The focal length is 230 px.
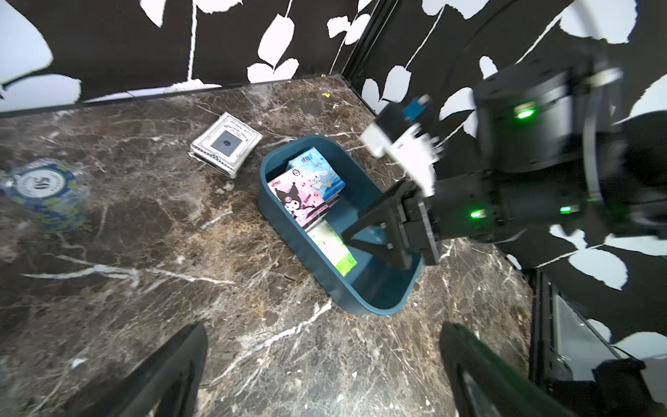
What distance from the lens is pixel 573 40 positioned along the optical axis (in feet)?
1.426

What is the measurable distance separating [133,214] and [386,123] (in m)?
0.287

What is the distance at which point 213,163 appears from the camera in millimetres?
321

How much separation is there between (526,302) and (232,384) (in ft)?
2.020

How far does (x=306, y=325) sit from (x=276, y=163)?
200 millimetres

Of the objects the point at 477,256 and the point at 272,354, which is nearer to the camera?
the point at 272,354

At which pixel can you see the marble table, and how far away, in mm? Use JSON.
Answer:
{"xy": [144, 253], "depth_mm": 246}

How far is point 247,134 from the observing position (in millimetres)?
369

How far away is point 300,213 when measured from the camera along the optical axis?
11.39 inches

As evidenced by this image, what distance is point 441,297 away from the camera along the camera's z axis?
1.353 ft

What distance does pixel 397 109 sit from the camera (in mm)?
225

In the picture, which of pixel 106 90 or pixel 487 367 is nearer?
pixel 487 367

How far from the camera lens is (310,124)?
0.489 metres

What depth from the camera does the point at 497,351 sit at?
408mm

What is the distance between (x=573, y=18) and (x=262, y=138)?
0.598 metres

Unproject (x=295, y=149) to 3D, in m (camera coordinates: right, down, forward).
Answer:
(-0.048, -0.073, 0.345)

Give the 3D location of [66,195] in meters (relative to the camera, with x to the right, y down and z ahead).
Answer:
(-0.222, -0.005, 0.198)

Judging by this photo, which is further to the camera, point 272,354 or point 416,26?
point 416,26
